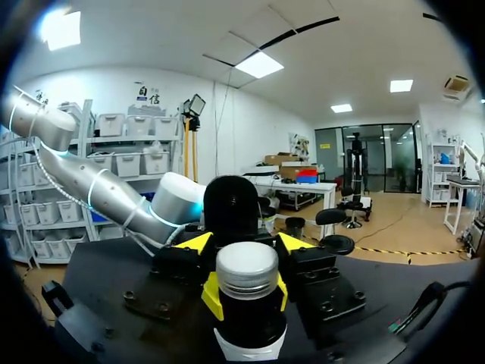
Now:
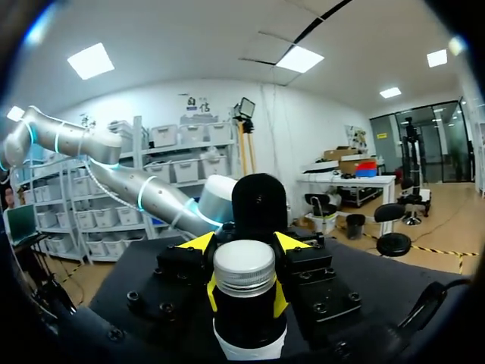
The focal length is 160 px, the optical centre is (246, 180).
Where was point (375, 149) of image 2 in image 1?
[316, 158]
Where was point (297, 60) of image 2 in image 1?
[256, 65]
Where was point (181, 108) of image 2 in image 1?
[131, 96]
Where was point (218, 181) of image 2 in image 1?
[176, 180]
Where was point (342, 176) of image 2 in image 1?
[283, 180]
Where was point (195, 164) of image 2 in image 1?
[138, 159]
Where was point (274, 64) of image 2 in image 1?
[233, 66]
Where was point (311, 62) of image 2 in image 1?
[270, 69]
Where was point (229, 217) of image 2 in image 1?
[186, 218]
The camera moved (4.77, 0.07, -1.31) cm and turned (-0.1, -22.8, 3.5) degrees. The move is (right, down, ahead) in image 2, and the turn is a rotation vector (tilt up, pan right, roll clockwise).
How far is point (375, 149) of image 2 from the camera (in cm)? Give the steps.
Match in image 1: (316, 158)
Lens distortion: too large to triangulate
Depth ≈ 355.0 cm
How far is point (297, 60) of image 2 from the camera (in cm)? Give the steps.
Match in image 1: (256, 65)
Lens distortion: too large to triangulate
Depth ≈ 168.2 cm
